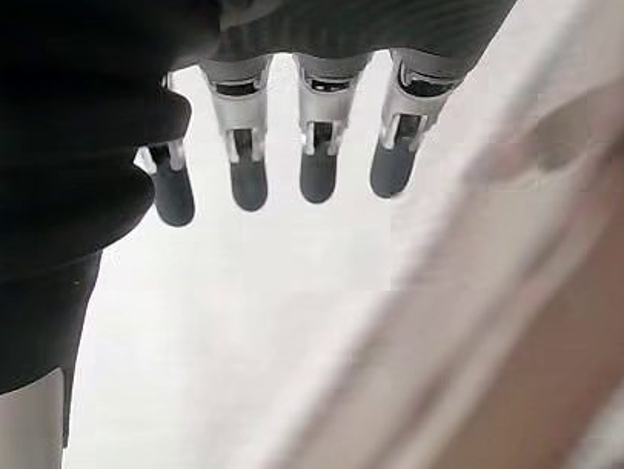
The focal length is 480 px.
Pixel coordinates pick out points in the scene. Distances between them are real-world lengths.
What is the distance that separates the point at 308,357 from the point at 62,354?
25.0 cm

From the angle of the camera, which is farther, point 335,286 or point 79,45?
point 335,286

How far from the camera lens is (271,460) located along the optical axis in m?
0.32

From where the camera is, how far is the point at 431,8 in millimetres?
84

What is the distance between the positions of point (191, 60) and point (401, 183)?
11.6 centimetres

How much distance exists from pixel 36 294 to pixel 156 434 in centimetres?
24.9

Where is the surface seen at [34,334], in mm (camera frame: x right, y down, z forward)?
(-34, 12, 57)

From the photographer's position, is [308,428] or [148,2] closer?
[148,2]

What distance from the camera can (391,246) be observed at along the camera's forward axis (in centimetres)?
32.0

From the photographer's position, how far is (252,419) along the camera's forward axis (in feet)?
0.95

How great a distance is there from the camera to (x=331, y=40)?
0.09 meters

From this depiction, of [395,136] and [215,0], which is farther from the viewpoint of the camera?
[395,136]

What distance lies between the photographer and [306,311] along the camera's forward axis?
0.952 feet

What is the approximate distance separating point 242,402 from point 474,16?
0.797 ft

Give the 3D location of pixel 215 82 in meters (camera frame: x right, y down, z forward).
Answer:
(-0.024, -0.037, 0.124)

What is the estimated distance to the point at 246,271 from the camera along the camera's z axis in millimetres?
296

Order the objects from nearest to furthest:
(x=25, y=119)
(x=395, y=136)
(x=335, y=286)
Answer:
(x=25, y=119) → (x=395, y=136) → (x=335, y=286)

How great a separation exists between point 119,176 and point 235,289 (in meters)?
0.24

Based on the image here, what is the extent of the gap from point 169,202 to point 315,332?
0.564 feet

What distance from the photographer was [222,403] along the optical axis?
27.6cm

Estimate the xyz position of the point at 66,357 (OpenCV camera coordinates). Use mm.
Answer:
(-34, 17, 64)

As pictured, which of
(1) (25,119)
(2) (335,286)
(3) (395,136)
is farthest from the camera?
(2) (335,286)

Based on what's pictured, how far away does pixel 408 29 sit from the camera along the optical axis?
9.1 cm
